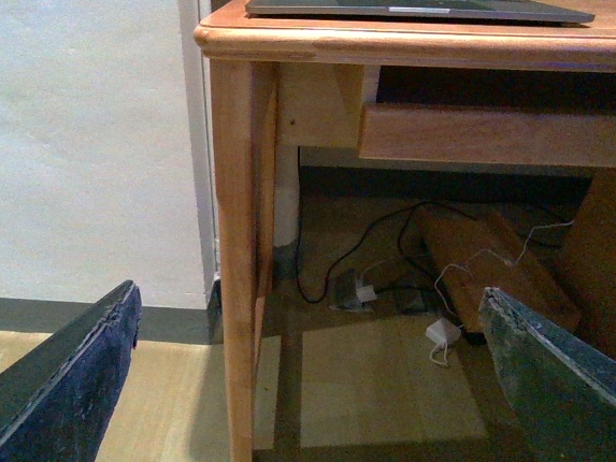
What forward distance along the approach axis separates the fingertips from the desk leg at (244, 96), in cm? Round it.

30 centimeters

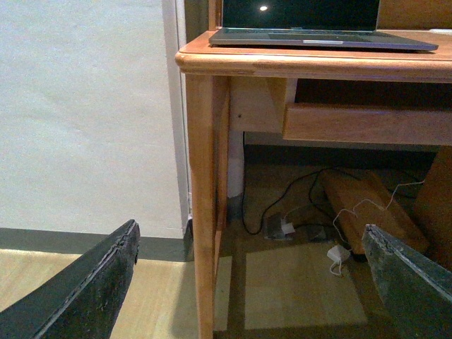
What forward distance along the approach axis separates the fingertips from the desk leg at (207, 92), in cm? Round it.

30 centimeters

